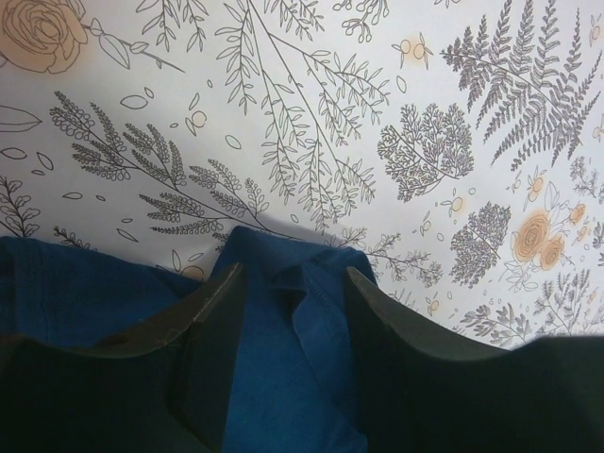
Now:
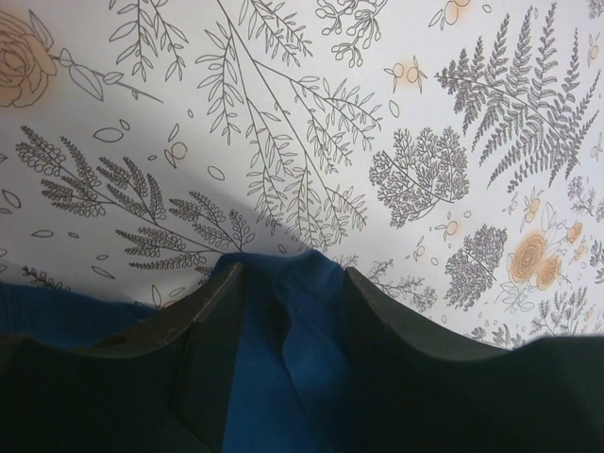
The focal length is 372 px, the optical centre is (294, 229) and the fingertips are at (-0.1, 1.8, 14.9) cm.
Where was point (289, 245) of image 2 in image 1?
[301, 214]
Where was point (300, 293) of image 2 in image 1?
[312, 264]
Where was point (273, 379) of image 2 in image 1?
[284, 346]
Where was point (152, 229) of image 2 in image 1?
[173, 195]
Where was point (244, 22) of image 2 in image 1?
out of view
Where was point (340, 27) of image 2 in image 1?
[350, 3]
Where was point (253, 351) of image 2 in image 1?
[267, 317]
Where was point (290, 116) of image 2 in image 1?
[302, 89]
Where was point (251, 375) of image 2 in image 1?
[265, 340]
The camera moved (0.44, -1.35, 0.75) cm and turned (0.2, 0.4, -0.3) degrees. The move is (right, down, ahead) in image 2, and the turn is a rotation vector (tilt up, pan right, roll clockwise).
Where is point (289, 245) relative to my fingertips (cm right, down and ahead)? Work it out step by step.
Match in image 1: (301, 214)
Lens distortion: small
Without the rotation = (301, 214) rotated by (-0.2, -0.4, 0.3) degrees = (298, 215)
Disparity in y = 215 − 245 = -30 px
Pixels from centre = 215 − 229 = -14 px
Depth = (focal length × move down − pixels from centre × move ahead) / disparity = (372 × (-1.35) − (-14) × 0.75) / (-30) = (-502.2 − (-10.5)) / (-30) = -491.7 / (-30) = 16.4 cm
Right of the camera = (x − centre x) × depth / focal length = (289 − 294) × 16.4 / 372 = -0.2 cm
Down from the camera = (y − centre y) × depth / focal length = (245 − 229) × 16.4 / 372 = 0.7 cm
Offset = (right, down, depth) − fingertips = (-0.2, 0.7, 16.4) − (-0.1, 1.8, 14.9) = (-0.1, -1.1, 1.5) cm
Between the fingers? no
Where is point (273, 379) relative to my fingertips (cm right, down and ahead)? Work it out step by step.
Match in image 1: (284, 346)
Lens distortion: small
Without the rotation = (284, 346) rotated by (-0.2, -0.4, 0.3) degrees = (281, 347)
Disparity in y = 347 − 379 = -32 px
Pixels from centre = 347 − 229 = 118 px
Depth = (focal length × move down − pixels from centre × move ahead) / disparity = (372 × (-1.35) − 118 × 0.75) / (-32) = (-502.2 − 88.5) / (-32) = -590.7 / (-32) = 18.5 cm
Right of the camera = (x − centre x) × depth / focal length = (273 − 294) × 18.5 / 372 = -1.0 cm
Down from the camera = (y − centre y) × depth / focal length = (379 − 229) × 18.5 / 372 = 7.5 cm
Offset = (right, down, depth) − fingertips = (-1.0, 7.5, 18.5) − (-0.1, 1.8, 14.9) = (-0.9, 5.7, 3.6) cm
Between the fingers? no
